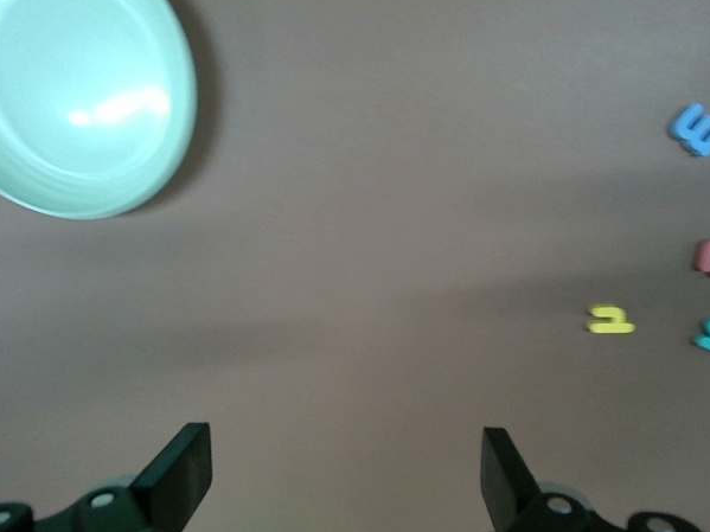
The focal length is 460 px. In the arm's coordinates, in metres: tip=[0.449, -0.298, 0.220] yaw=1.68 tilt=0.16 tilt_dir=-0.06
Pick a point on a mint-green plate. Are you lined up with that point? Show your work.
Mint-green plate: at (94, 79)
Spot straight below the gripper: (370, 281)
Error right in the picture ≈ -0.205 m
Error up in the picture ≈ 0.162 m
Picture right, in the arm's axes = (cos(yaw), sin(yaw)) = (cos(1.68), sin(1.68)) = (-0.109, 0.994)
Picture up, in the arm's axes = (-sin(yaw), cos(yaw)) = (-0.994, -0.109)
Move = error right × picture right + error up × picture up = -0.205 × (-0.109, 0.994) + 0.162 × (-0.994, -0.109) = (-0.139, -0.221) m
New position = tip + move = (0.449, -0.298) + (-0.139, -0.221) = (0.310, -0.519) m
Distance to move = √((-0.139)² + (-0.221)²) = 0.261 m
Lined up (within 0.02 m)? 0.261 ≥ 0.02, so no
